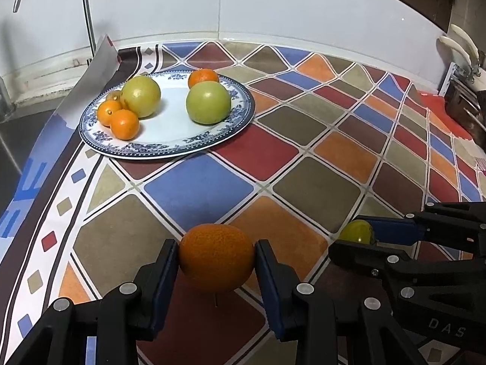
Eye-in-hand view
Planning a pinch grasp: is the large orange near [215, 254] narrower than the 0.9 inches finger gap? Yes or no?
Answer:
No.
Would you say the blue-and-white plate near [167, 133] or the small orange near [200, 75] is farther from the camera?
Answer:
The small orange.
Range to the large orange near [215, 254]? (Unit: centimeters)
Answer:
10.1 centimeters.
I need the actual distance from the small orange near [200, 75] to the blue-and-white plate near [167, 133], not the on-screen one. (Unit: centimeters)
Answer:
9.7 centimeters.
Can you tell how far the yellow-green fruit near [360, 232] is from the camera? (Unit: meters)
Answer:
0.126 meters.
